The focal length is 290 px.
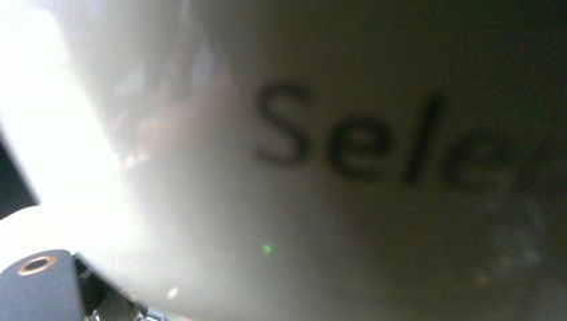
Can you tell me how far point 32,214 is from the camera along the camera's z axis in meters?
0.433

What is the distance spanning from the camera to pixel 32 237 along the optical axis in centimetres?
39.0
